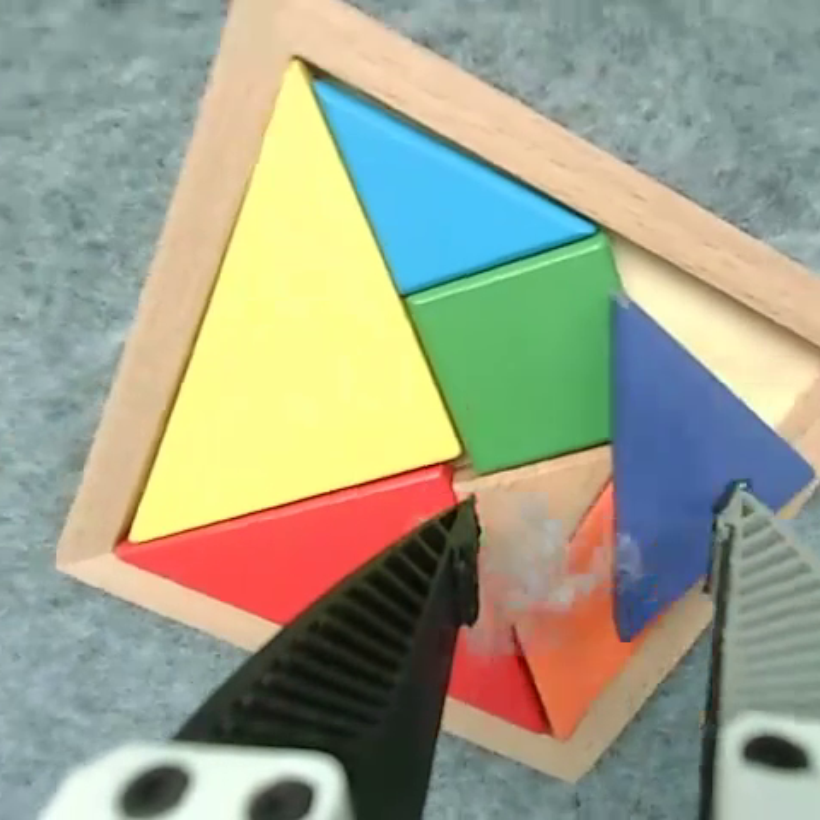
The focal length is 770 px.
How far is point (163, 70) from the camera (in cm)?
12.5
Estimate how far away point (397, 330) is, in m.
0.131
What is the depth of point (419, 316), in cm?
13.0
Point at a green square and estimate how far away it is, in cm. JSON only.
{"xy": [515, 333], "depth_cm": 13.1}
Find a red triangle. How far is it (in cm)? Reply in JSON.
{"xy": [269, 562], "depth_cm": 14.9}
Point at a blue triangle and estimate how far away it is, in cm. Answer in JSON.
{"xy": [450, 221], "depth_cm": 12.4}
